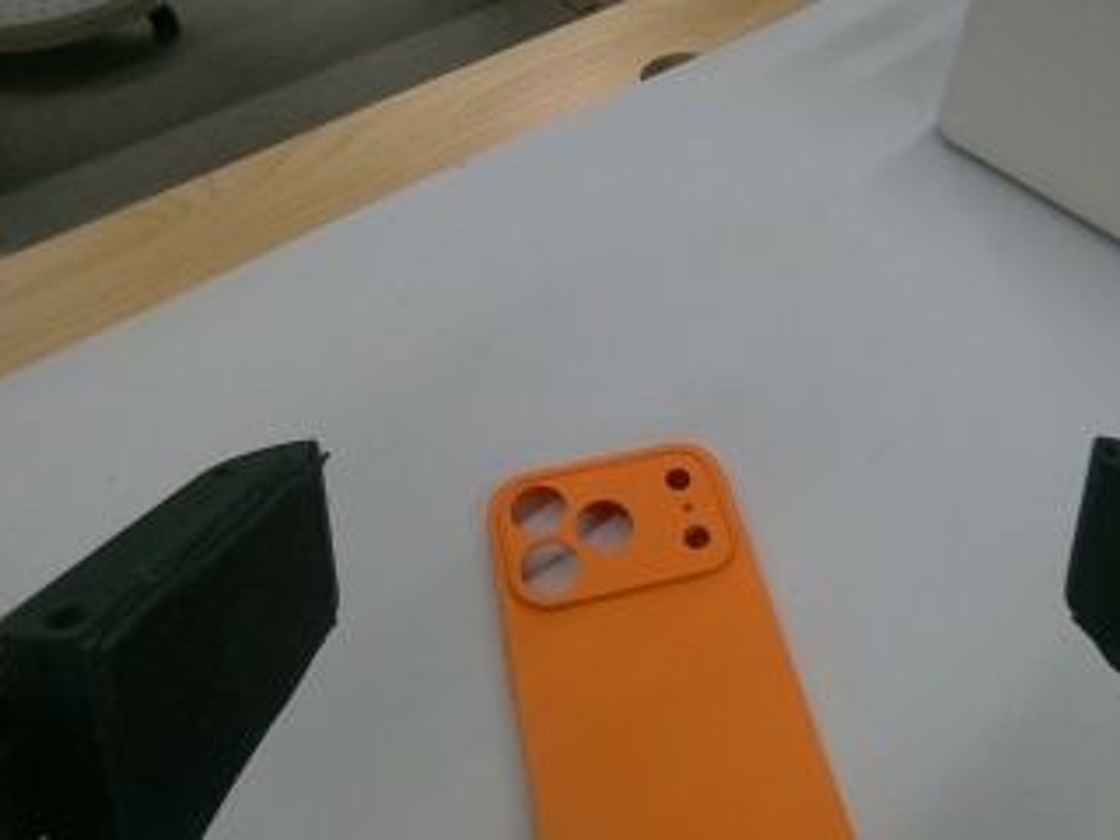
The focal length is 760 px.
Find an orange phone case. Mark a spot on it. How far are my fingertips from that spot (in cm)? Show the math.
Where the fingertips would meet: at (685, 470), depth: about 11.4 cm
Orange phone case: at (666, 729), depth: about 19.7 cm
Ahead = object depth - fingertip depth = 19.7 - 11.4 = 8.3 cm
Right of the fingertips: about 0.2 cm
Down from the fingertips: about 7.3 cm
Straight-line distance = sqrt(ahead^2 + right^2 + down^2) = sqrt(8.3^2 + 0.2^2 + 7.3^2) = 11.1 cm
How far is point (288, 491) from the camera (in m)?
0.08
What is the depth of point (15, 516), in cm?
24.4
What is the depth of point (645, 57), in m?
0.42
